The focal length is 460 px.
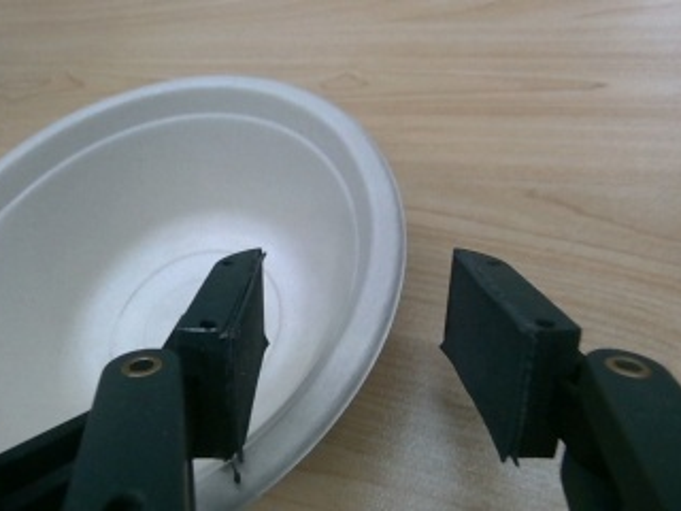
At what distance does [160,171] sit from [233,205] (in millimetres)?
27

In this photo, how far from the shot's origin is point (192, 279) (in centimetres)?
15.9

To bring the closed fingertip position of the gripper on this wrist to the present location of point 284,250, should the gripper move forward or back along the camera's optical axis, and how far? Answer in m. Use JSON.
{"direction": "forward", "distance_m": 0.047}

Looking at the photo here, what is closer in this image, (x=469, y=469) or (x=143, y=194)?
(x=469, y=469)

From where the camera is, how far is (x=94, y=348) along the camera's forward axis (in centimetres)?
14.8

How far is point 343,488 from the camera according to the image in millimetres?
119

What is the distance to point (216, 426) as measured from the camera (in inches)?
2.81

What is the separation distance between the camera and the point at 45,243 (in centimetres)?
14.4

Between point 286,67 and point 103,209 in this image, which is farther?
point 286,67

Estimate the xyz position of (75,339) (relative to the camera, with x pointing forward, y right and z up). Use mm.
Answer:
(147, -87, -28)

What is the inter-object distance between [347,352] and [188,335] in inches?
1.40

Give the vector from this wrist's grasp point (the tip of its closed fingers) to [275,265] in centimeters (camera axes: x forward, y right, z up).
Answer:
(4.7, -2.6, 0.3)

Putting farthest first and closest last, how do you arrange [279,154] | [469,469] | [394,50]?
1. [394,50]
2. [279,154]
3. [469,469]

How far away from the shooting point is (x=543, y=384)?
7.1 cm

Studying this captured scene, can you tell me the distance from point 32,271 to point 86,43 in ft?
0.650

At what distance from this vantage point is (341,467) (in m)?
0.122

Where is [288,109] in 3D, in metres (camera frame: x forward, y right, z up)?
(0.138, -0.016, 0.044)

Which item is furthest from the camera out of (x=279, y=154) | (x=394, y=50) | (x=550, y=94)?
(x=394, y=50)

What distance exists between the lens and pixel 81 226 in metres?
0.151

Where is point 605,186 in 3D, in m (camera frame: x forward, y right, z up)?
(0.158, 0.088, 0.023)

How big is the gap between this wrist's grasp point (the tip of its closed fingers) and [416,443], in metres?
0.047

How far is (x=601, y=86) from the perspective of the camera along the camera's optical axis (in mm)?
184

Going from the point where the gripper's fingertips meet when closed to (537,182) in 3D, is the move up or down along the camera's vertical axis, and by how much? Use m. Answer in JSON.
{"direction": "up", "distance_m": 0.032}

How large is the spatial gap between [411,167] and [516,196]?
3.9cm

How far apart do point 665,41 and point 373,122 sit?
0.398 ft

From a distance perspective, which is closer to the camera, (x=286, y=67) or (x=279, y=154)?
(x=279, y=154)

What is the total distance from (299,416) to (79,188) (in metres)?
0.115
